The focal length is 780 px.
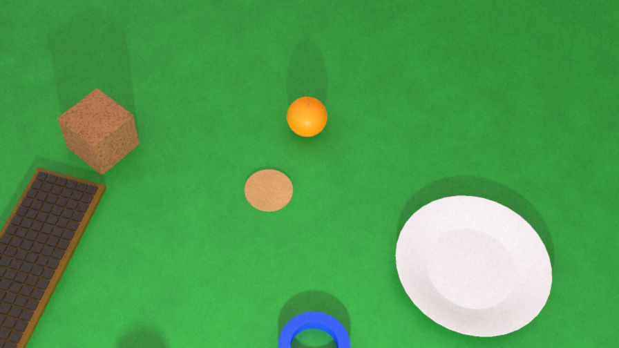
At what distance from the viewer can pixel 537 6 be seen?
1.715 metres

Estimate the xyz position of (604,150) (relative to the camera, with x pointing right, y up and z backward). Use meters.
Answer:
(0.568, 0.046, -1.506)

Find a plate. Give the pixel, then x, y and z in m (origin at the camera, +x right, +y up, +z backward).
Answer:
(473, 266), at (0.283, -0.159, -1.347)

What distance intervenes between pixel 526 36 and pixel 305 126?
0.559 m

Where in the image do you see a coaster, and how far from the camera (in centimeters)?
[269,190], 140.9 centimeters

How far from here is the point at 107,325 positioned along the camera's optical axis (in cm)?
125.6

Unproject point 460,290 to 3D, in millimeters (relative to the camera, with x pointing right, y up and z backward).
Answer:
(255, -197, -1320)

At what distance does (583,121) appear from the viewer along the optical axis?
1.543 m

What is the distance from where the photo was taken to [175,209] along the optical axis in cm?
138.1

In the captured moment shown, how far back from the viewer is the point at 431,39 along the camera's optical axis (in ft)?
5.388

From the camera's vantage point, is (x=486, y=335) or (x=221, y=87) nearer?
(x=486, y=335)

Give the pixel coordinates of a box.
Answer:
(99, 130)

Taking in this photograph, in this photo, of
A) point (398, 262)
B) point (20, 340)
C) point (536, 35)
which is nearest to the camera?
point (20, 340)

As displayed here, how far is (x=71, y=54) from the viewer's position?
1.566 meters

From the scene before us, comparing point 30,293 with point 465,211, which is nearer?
point 30,293

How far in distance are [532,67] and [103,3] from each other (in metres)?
0.908

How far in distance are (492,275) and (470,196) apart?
0.491ft

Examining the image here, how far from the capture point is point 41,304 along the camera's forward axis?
49.38 inches

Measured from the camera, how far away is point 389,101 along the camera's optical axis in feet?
5.063

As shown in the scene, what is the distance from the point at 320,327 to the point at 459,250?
287mm
